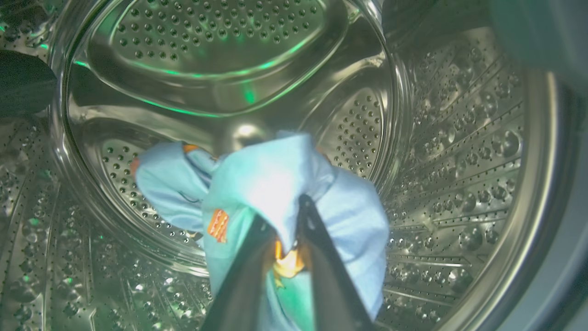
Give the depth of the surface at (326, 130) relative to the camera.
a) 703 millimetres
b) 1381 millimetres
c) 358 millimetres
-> c)
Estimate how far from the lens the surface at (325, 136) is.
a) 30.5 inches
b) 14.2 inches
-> b)
